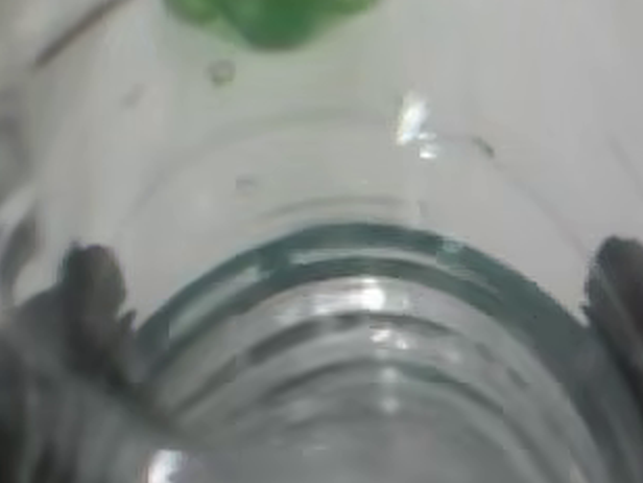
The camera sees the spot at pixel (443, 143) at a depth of 217 millimeters.
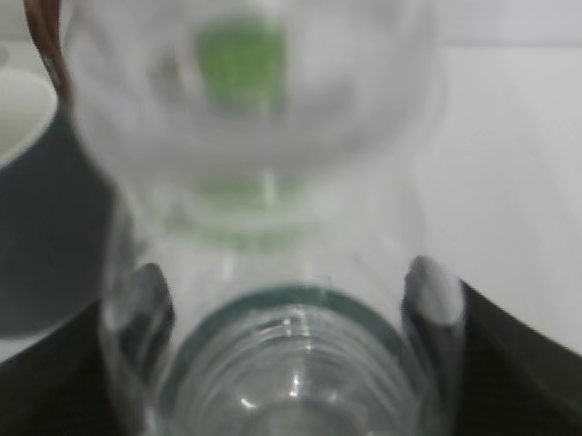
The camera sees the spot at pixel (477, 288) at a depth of 194 millimeters.
